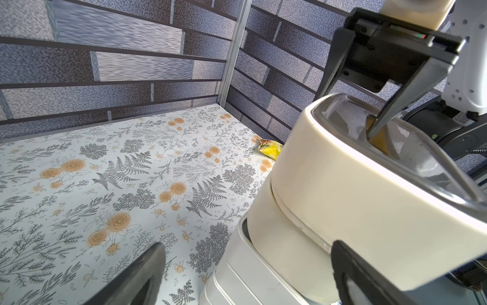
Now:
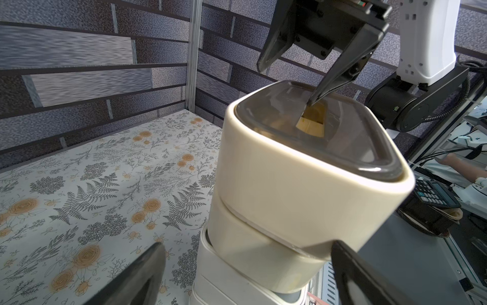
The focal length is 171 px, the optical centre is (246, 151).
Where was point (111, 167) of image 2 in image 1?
[147, 145]
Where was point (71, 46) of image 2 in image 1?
[133, 31]
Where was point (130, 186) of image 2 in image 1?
[161, 166]
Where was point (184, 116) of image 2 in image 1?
[215, 110]
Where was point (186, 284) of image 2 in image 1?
[200, 270]
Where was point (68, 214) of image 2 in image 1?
[107, 180]
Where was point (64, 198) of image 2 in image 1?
[105, 165]
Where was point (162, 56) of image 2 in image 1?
[205, 51]
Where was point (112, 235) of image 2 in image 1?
[141, 208]
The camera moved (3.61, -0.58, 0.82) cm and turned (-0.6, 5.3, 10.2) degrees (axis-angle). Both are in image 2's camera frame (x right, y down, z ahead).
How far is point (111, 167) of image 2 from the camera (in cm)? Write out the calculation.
Same point in image 1: (147, 145)
Lens distortion: small
Corrected for the turn = (147, 145) rotated by (0.6, -5.3, -10.2) degrees = (125, 163)
Disparity in x = 125 − 111 = 14 px
Pixels from centre = 125 − 246 = -121 px
Depth = (focal length × move right − pixels from centre × move ahead) ÷ disparity = (171 × 3.61 − (-121) × 0.82) ÷ 14 = (617.31 − (-99.22)) ÷ 14 = 716.53 ÷ 14 = 51.2 cm
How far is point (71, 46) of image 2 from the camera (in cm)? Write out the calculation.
Same point in image 1: (133, 31)
Lens distortion: small, but non-square pixels can throw off triangulation
Estimated depth ≈ 47.2 cm
